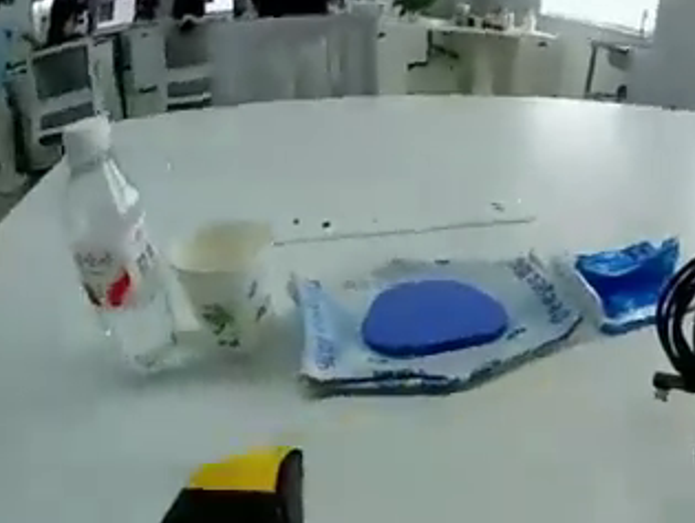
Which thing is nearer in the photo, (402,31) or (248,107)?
(248,107)

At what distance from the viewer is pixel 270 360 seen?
33.2 centimetres

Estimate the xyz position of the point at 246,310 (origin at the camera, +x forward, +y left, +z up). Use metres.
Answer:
(0.307, 0.069, -0.032)

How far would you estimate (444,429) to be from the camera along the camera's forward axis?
0.882ft

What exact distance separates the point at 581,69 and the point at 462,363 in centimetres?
355.4

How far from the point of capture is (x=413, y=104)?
0.922 m

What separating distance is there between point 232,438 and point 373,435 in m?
0.090

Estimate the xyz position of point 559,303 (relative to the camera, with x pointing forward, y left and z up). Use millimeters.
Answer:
(331, -162, -34)

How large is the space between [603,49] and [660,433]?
313.3cm

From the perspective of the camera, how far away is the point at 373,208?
0.524 m

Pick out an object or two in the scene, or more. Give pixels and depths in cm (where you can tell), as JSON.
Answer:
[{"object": "water bottle", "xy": [111, 252]}, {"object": "paper cup", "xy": [226, 287], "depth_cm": 29.3}, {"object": "small blue packet", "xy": [623, 279], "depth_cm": 35.0}, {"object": "blue lid", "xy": [435, 321], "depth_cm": 33.7}]

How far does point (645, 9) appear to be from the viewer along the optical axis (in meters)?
2.442

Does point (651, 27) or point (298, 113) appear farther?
point (651, 27)

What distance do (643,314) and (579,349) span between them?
78 mm

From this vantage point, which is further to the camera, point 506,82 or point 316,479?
point 506,82

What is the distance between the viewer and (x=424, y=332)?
32.8 cm

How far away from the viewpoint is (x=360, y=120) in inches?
32.68

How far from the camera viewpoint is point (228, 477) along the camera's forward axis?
0.327 ft
